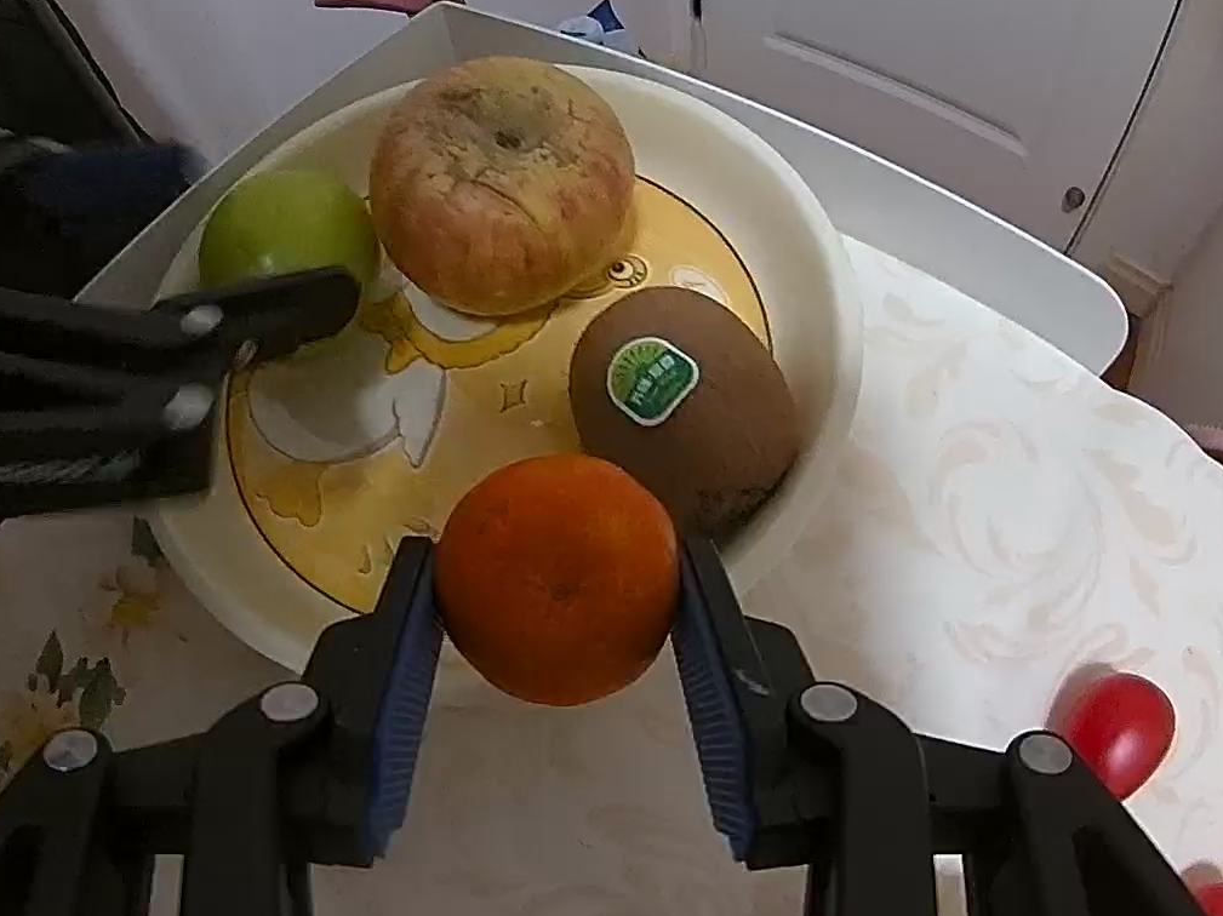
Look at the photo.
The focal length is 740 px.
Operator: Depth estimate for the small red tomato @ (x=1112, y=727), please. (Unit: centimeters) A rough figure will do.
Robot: 12
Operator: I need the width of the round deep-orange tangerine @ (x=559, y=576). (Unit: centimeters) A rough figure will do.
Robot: 4
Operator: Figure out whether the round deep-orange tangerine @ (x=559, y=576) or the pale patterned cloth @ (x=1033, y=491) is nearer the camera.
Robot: round deep-orange tangerine
